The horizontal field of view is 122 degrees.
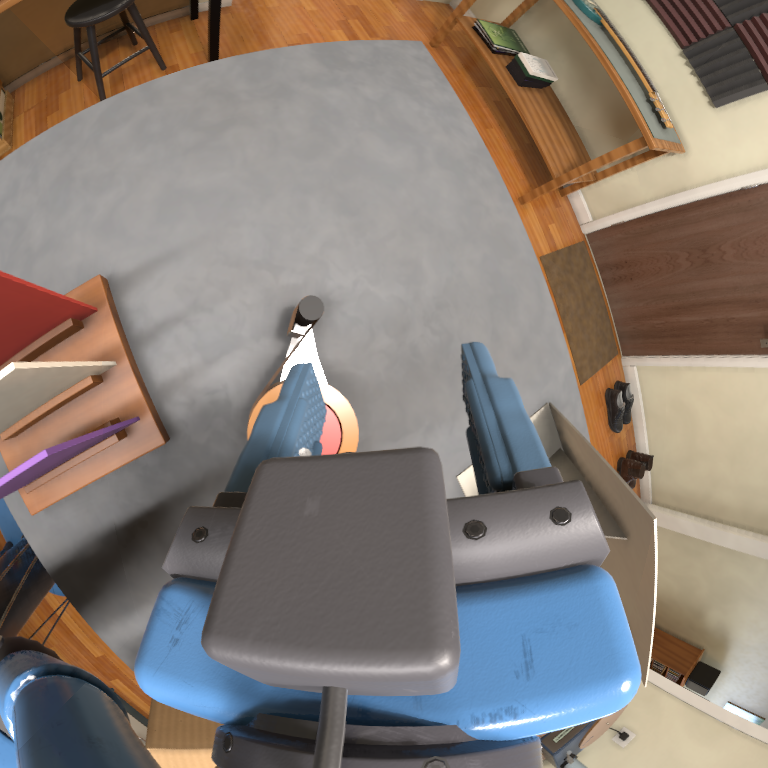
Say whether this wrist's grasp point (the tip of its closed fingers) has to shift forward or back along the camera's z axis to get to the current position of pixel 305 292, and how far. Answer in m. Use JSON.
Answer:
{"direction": "forward", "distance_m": 0.220}

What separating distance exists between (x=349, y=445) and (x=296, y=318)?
13.8cm

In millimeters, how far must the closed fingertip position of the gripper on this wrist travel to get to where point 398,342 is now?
267

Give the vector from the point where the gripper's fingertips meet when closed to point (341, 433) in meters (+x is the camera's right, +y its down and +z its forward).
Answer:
(-0.044, 0.051, 0.191)

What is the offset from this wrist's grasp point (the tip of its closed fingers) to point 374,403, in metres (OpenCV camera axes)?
(-0.013, 0.025, 0.254)

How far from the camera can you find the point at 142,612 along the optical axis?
1.020 ft

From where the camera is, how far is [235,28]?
99.8 cm

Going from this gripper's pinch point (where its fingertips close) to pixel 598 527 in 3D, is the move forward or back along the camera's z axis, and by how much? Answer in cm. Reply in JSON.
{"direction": "back", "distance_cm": 10.0}

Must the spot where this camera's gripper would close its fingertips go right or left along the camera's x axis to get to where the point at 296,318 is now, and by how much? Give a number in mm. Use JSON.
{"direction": "left", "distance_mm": 91}

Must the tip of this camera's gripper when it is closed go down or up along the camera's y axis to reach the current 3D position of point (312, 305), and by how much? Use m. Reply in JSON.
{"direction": "up", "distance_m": 0.071}

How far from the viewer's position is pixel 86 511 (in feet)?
0.955

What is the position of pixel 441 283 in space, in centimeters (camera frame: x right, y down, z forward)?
(7.3, -12.7, 43.9)

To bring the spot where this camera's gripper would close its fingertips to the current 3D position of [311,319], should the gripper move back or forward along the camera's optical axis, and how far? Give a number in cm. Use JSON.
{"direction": "forward", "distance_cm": 16.9}

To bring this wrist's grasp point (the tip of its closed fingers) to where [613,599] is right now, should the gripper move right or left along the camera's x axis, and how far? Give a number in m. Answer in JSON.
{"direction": "right", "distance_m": 0.037}

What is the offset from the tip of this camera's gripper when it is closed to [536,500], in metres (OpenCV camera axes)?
(0.029, 0.026, -0.091)

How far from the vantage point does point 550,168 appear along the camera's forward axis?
51.60 inches

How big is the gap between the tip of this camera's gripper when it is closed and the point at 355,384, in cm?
24.8

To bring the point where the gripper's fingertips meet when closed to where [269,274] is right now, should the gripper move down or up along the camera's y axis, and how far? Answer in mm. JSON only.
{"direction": "up", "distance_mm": 116}
